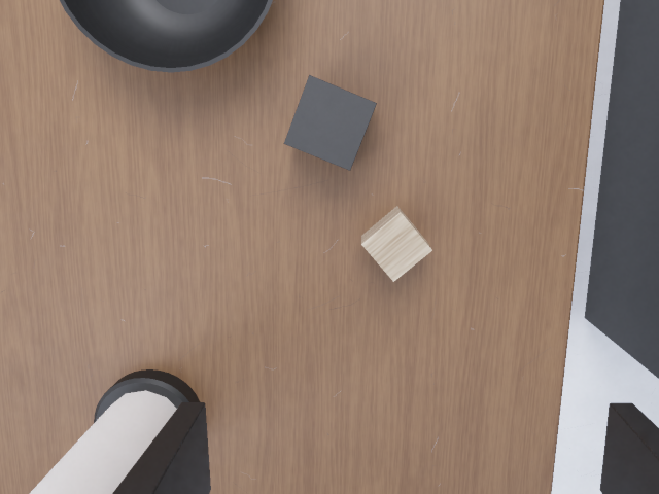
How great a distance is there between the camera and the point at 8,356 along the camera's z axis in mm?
501

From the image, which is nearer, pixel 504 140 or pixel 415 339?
pixel 504 140

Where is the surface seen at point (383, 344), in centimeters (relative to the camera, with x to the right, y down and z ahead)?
(4.8, 8.5, 47.9)

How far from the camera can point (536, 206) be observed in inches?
17.58

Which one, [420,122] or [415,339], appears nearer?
[420,122]

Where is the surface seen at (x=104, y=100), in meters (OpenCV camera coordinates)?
(-0.179, -0.117, 0.451)

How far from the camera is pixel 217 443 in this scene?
1.662 feet

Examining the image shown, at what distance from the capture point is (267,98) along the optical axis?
17.45 inches

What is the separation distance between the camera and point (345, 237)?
0.462m

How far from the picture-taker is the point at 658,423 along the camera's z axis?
3.863 feet

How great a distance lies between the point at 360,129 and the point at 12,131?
0.286 m

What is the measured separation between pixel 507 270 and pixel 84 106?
371 mm

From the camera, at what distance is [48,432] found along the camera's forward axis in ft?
1.686

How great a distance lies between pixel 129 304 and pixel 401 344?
0.238 m

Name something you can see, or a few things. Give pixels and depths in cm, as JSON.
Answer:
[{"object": "block", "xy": [330, 122], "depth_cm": 39.3}]

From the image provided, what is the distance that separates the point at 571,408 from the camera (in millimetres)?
1182

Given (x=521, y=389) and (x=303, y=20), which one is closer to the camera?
(x=303, y=20)

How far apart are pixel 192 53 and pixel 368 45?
0.440 feet
